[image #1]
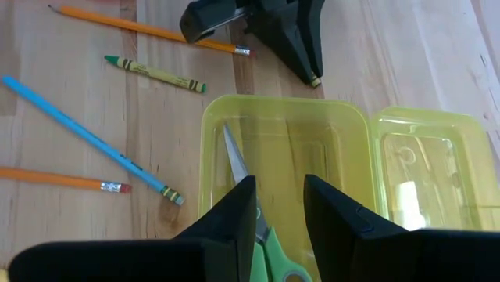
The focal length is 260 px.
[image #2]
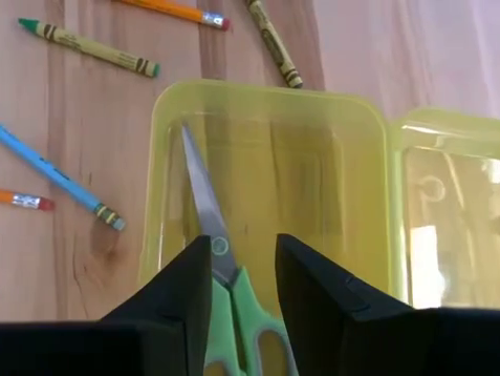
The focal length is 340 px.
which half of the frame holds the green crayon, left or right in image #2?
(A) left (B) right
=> A
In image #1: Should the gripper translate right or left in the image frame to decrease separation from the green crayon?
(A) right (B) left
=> B
